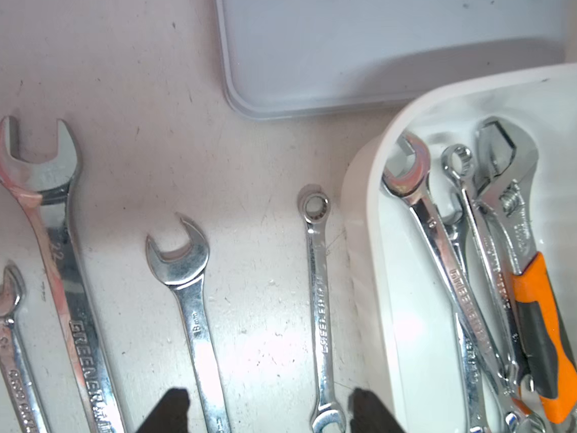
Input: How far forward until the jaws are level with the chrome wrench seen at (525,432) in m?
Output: 0.084
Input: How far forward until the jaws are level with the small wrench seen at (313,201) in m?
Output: 0.127
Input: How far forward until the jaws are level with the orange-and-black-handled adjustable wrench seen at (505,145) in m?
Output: 0.152
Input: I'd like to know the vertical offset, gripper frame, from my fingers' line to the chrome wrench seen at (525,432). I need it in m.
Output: 0.142 down
